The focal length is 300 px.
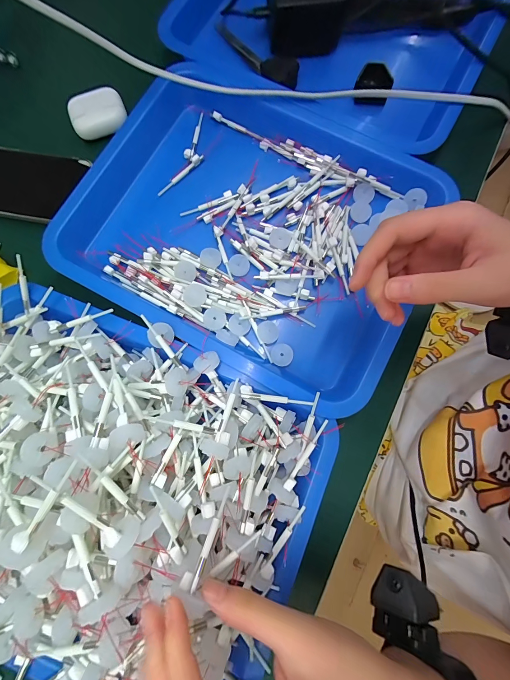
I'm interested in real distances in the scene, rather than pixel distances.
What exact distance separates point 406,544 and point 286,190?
1.431 feet

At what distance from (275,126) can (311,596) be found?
44.4 cm

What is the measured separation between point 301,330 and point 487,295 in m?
0.146

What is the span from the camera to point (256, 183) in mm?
315

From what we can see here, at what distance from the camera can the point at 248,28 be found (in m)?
0.327

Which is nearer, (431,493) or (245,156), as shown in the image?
(245,156)

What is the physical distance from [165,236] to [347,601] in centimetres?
119.5

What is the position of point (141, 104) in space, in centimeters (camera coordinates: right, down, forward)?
(-11.7, -24.0, 30.2)

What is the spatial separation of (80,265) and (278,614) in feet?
0.994

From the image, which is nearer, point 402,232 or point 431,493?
point 402,232

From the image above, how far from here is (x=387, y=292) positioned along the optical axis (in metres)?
0.178

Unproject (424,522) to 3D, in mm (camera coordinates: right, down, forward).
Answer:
(213, 230, 373)

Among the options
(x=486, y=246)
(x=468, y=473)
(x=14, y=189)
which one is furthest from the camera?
(x=14, y=189)

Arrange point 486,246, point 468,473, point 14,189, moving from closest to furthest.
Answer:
point 486,246 < point 468,473 < point 14,189

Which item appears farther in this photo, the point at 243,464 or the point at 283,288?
the point at 283,288

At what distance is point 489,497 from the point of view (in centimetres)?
28.4

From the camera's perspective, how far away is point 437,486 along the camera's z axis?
0.358 m

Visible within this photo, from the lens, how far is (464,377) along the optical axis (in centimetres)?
39.3

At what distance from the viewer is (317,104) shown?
296mm

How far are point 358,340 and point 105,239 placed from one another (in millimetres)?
268

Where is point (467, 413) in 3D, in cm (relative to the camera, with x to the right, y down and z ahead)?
(24.1, 8.3, 33.5)

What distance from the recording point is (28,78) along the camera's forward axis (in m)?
0.351

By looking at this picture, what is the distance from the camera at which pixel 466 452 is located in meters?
0.340
